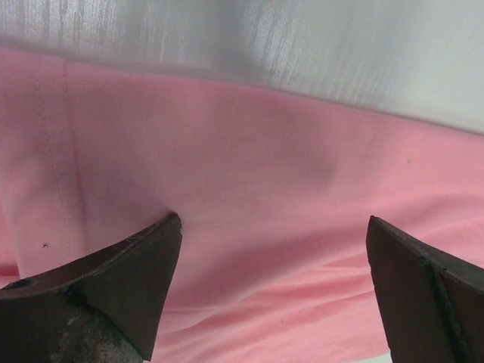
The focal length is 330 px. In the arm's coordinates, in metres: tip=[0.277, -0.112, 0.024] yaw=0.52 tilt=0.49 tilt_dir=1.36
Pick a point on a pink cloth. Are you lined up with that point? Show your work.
Pink cloth: at (116, 147)
Where the gripper would land: (261, 205)
Offset right in the image ≈ -0.058 m
Offset up in the image ≈ 0.040 m
Image right, in the arm's axes = (cos(yaw), sin(yaw)) = (cos(0.52), sin(0.52)) = (0.868, 0.497)
Image up, in the arm's axes = (-sin(yaw), cos(yaw)) = (-0.497, 0.868)
Move = offset right × image right + offset up × image up = -0.058 × (0.868, 0.497) + 0.040 × (-0.497, 0.868) = (-0.070, 0.006) m
New position = tip + move = (0.277, -0.112) + (-0.070, 0.006) = (0.207, -0.106) m
Distance to move = √((-0.070)² + 0.006²) = 0.070 m
Lined up (within 0.02 m)? 0.070 ≥ 0.02, so no
